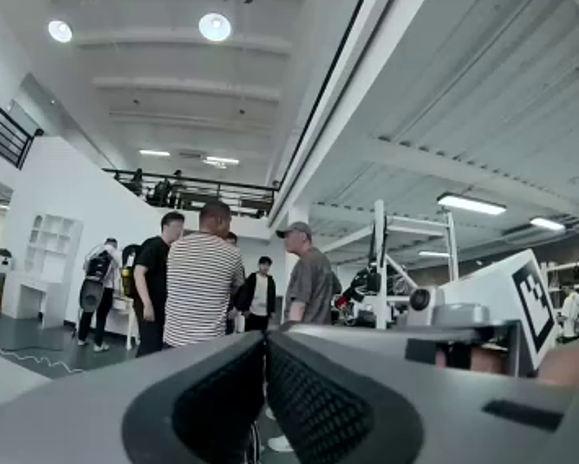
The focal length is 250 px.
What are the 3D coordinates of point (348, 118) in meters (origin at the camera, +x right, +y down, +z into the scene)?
(0.427, -0.794, 1.618)

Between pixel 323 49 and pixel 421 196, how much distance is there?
9.218 ft

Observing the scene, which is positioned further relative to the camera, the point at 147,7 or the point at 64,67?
the point at 64,67

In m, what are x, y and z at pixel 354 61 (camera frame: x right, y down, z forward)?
(0.453, -1.107, 1.385)

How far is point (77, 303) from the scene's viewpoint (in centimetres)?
316.8

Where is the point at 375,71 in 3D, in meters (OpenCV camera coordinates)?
(0.517, -0.910, 1.218)

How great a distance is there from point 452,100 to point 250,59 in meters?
4.778

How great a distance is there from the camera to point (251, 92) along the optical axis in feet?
18.552

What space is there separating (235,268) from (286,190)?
2.401m

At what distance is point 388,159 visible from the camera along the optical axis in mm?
2151

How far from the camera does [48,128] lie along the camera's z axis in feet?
14.437

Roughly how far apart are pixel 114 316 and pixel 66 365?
1.496 m

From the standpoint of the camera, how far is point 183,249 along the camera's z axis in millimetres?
1278

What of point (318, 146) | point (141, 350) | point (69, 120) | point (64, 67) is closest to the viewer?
point (141, 350)

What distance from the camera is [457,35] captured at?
40.66 inches

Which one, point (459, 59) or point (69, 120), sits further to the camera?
point (69, 120)

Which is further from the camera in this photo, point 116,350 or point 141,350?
point 116,350

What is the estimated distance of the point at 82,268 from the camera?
330.1 centimetres

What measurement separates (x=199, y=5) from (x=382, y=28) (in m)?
4.485

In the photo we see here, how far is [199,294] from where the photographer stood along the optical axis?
4.024ft

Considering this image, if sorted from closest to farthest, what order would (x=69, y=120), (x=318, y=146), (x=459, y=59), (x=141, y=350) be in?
(x=459, y=59)
(x=141, y=350)
(x=318, y=146)
(x=69, y=120)

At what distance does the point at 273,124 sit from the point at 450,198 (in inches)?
227.01

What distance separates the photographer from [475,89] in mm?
1418
